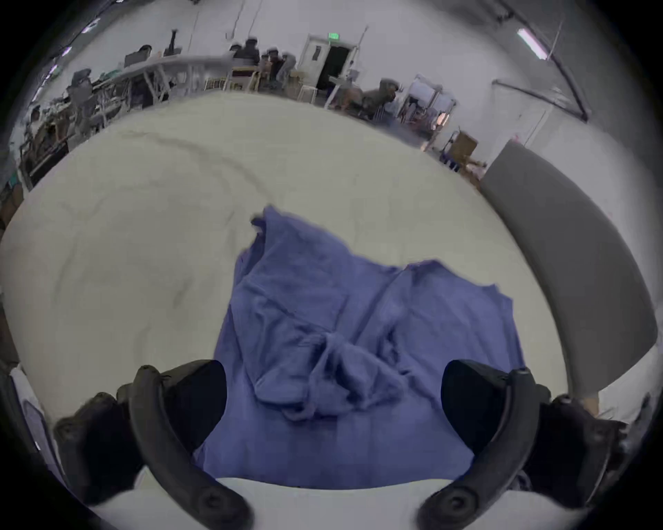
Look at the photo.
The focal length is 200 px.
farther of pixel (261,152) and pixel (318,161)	pixel (318,161)
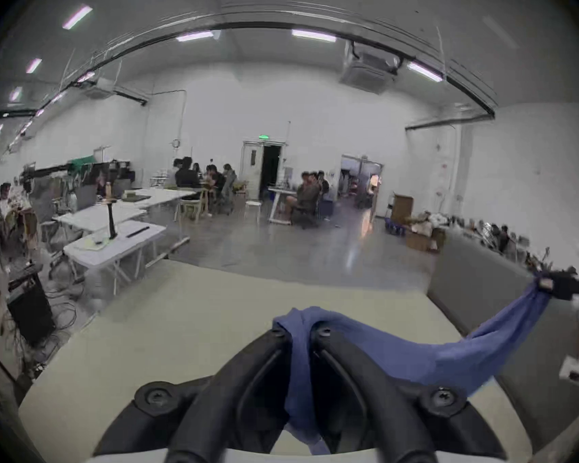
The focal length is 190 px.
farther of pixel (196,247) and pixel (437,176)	pixel (437,176)
